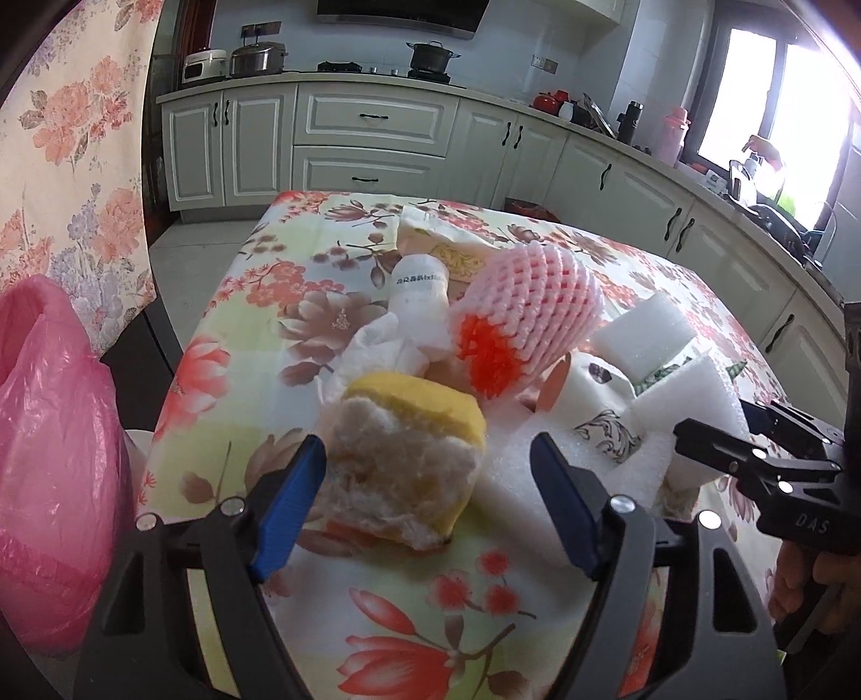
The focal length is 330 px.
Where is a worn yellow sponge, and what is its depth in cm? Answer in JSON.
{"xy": [429, 407], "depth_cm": 11.4}
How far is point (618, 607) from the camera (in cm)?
4.2
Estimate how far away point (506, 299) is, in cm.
15.0
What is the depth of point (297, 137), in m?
1.218
